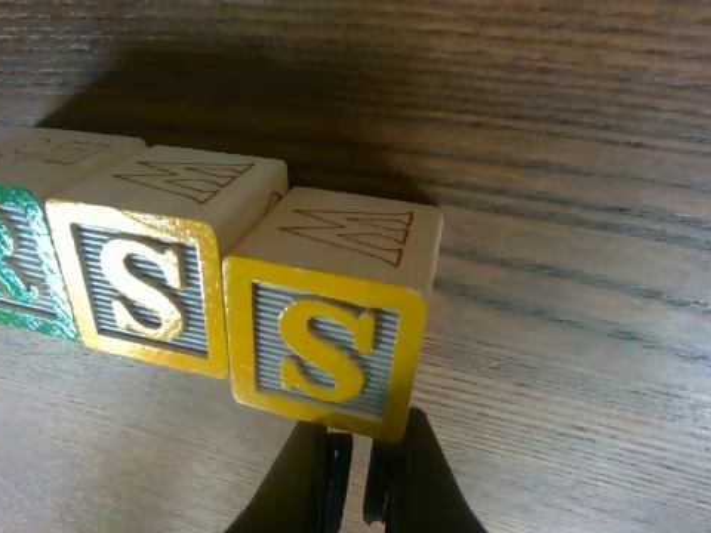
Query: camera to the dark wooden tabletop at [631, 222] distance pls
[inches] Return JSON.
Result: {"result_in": 3.4}
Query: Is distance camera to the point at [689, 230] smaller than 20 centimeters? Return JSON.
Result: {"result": true}
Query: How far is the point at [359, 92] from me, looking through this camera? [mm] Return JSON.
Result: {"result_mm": 85}
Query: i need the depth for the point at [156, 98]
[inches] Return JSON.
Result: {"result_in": 3.7}
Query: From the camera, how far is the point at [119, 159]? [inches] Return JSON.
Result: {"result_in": 3.5}
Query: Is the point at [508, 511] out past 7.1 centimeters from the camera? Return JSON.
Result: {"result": true}
